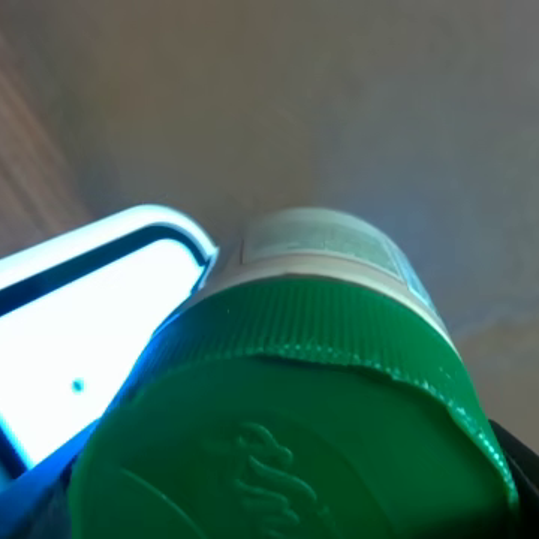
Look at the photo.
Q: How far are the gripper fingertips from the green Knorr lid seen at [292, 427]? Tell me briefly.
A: Right now, the green Knorr lid seen at [292, 427] is 0.039 metres from the gripper tips.
